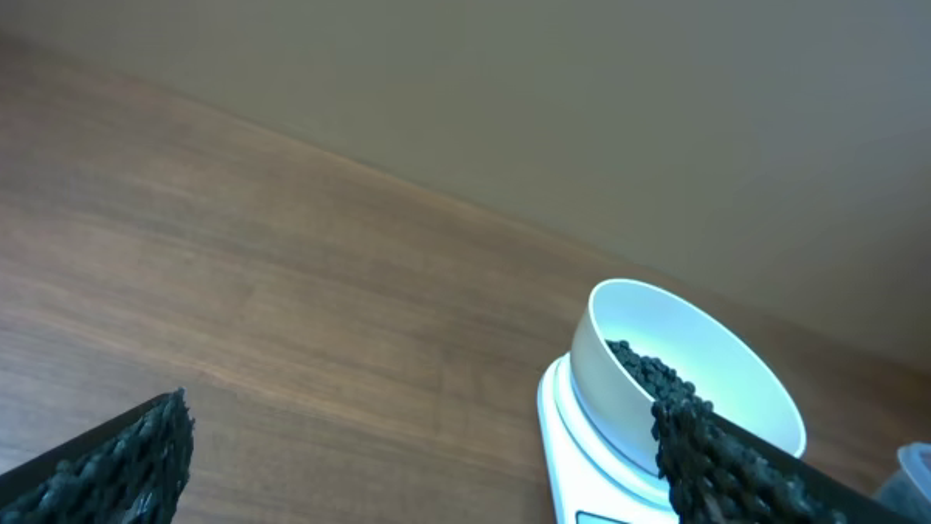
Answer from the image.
- lateral/vertical alignment correction for the scale at [606, 492]
Reply in plain English.
- To aim the arm at the scale at [606, 492], jog it 114 millimetres right and 224 millimetres down.
- How far is the bowl at [637, 313] from me, looking through this camera? Reply in plain English.
- The bowl at [637, 313] has a depth from the camera of 434 millimetres.
- What's the remaining forward stroke to the scale at [606, 492]? Reply in plain English.
- In the pointing direction, the distance still to close between the jaws and the scale at [606, 492] is 158 millimetres.
- If the gripper were to line up with the bowl at [637, 313], would it shift left or right? Reply in plain English.
- To reach the bowl at [637, 313], the hand has to go right.
